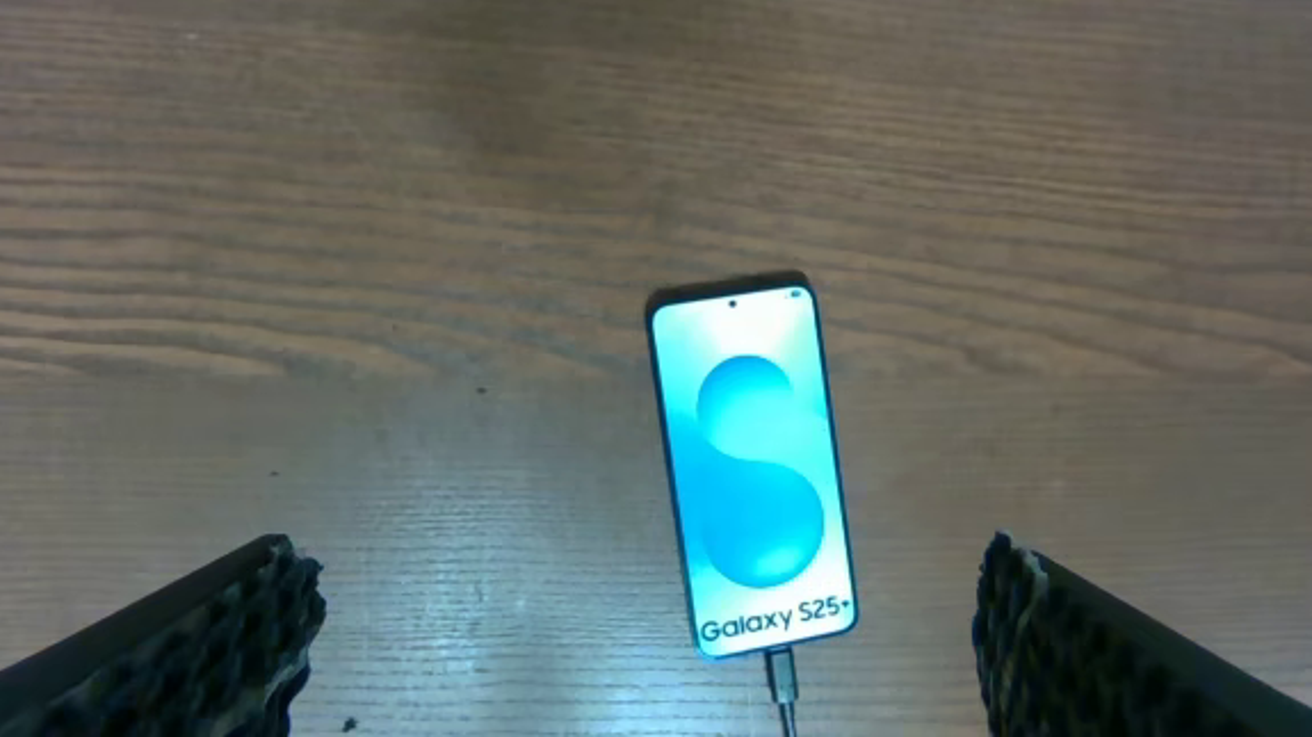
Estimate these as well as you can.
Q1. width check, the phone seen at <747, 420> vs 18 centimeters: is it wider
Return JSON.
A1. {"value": false}

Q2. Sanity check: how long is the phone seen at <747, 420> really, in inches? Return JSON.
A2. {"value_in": 6.3}

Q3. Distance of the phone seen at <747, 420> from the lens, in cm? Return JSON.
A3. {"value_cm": 31.9}

